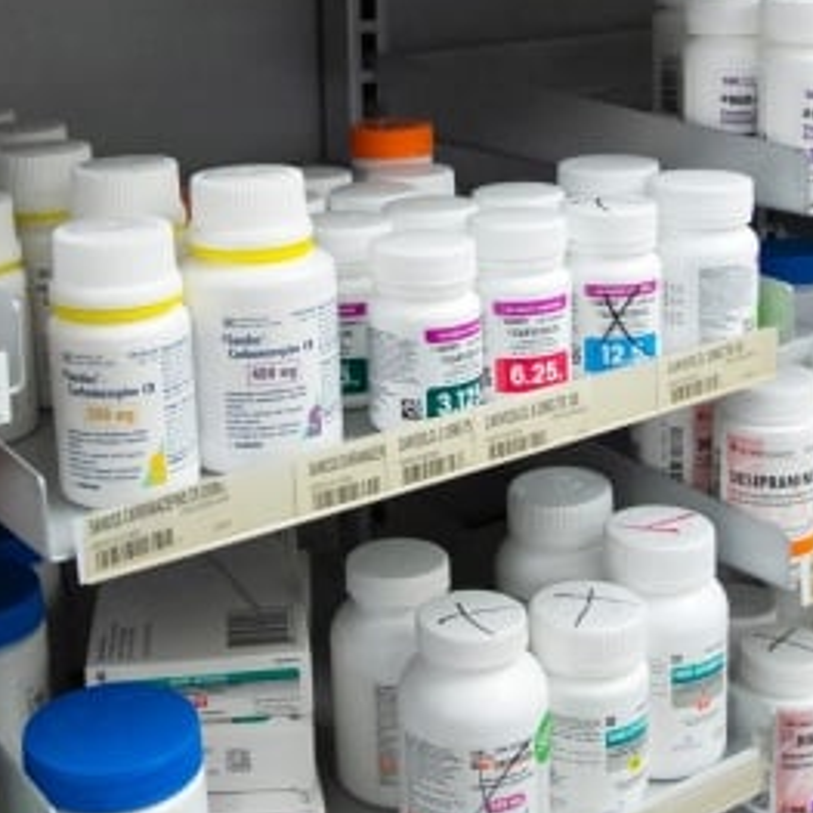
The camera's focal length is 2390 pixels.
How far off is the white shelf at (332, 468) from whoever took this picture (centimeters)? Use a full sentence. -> Relative to the camera, the white shelf at (332, 468) sits at a depth of 79.9 centimeters.
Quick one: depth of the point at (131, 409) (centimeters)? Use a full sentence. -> The z-distance from the camera to the point at (131, 409) is 74.7 centimeters.
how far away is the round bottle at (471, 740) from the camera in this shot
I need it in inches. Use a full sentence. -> In this image, the depth of the round bottle at (471, 740) is roughly 33.4 inches.
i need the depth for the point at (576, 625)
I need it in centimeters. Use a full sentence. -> Along the camera's viewing axis, the point at (576, 625) is 87.8 centimeters out.
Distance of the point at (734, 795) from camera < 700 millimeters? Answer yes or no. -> no
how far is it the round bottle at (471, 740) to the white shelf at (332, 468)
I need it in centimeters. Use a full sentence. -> Measured in 3D, the distance from the round bottle at (471, 740) to the white shelf at (332, 468) is 11.8 centimeters.
